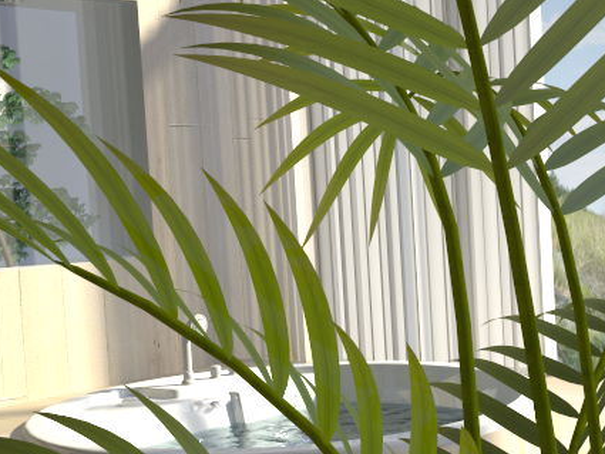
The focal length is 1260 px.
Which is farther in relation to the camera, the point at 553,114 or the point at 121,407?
the point at 121,407

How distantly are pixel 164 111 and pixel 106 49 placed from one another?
33cm

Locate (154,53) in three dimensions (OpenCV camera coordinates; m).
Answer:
(-0.56, -0.67, 4.94)

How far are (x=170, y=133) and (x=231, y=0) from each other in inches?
26.2

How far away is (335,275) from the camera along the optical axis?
543 centimetres

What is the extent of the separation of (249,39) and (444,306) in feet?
4.54

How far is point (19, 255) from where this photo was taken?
451 centimetres

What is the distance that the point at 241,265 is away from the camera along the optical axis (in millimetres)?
5265

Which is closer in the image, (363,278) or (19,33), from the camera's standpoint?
(19,33)

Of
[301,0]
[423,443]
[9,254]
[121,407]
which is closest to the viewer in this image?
[423,443]

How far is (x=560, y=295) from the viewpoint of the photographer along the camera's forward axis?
553 inches

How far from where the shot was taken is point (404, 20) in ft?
1.82

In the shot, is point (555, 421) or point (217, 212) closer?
point (555, 421)

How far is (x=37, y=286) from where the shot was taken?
177 inches

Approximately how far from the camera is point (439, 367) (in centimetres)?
445

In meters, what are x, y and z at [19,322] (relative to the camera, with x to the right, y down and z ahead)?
(-0.98, 0.33, 4.44)

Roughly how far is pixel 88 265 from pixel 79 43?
816 millimetres

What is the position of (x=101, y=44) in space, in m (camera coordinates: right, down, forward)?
(-0.74, -0.68, 4.81)

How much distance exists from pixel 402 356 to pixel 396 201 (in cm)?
65

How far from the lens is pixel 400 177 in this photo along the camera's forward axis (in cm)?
517

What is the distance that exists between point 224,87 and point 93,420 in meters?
1.73

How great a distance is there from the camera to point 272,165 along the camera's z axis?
5.42 meters

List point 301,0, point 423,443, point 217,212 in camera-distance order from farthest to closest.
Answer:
point 217,212
point 301,0
point 423,443
